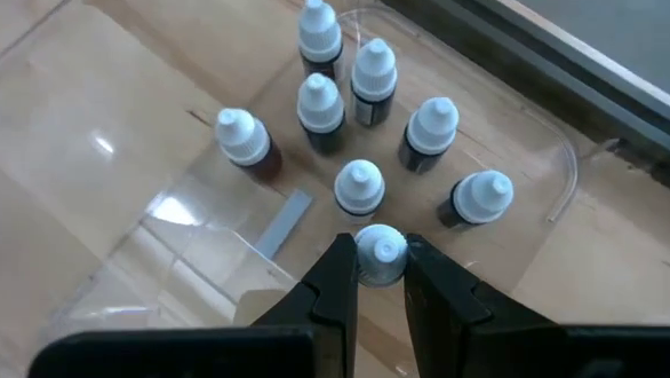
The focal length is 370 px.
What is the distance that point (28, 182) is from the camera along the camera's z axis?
0.578 feet

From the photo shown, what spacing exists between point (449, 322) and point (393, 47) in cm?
15.1

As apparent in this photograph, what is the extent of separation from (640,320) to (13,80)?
0.32 metres

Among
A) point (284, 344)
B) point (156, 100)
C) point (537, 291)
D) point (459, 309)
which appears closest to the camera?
point (284, 344)

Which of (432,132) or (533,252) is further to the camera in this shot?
(533,252)

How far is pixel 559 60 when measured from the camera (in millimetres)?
158

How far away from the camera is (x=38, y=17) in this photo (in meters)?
0.20

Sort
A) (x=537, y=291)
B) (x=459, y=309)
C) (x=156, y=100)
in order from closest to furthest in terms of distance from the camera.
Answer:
(x=459, y=309) < (x=537, y=291) < (x=156, y=100)

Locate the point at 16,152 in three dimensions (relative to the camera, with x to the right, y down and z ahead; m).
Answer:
(-0.152, -0.017, 0.179)

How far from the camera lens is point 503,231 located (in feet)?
0.54

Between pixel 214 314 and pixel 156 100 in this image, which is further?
pixel 156 100

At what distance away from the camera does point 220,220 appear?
0.555 feet

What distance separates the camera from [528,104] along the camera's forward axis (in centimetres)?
17.3

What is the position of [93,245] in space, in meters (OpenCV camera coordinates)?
(-0.108, 0.025, 0.169)

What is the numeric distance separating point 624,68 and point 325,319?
0.673 ft

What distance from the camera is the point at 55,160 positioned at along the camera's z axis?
7.01 inches

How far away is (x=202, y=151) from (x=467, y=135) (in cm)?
12.5

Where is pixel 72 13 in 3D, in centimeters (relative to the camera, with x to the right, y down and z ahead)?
(-13.7, -9.2, 19.5)

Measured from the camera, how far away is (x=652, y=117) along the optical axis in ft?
0.51

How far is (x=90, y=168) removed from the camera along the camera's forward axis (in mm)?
177

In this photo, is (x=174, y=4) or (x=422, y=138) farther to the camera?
(x=174, y=4)

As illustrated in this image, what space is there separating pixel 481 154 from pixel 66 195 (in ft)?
0.64

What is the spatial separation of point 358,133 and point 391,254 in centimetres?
9.2
